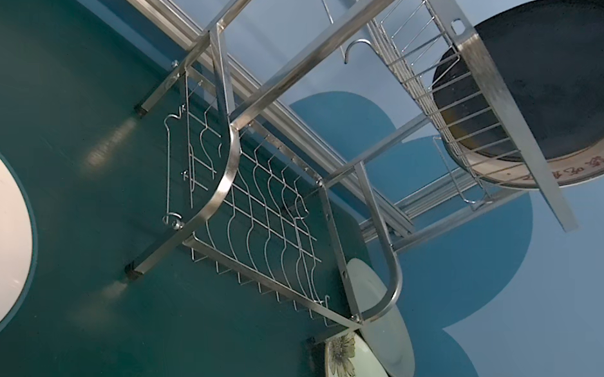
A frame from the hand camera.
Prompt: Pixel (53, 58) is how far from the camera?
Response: It's 16.8 in away.

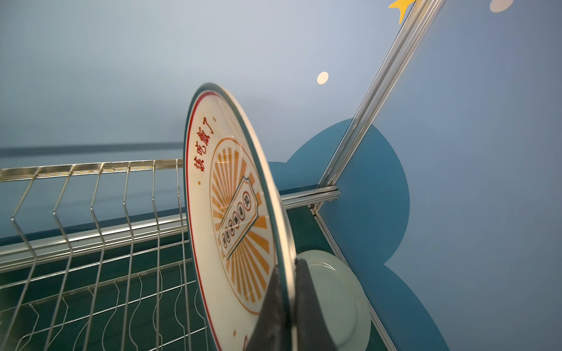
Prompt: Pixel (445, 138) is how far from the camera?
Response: It's 15.2 in away.

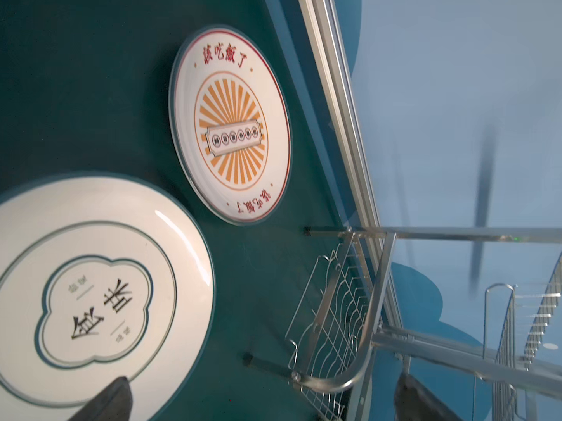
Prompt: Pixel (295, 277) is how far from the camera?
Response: It's 17.3 in away.

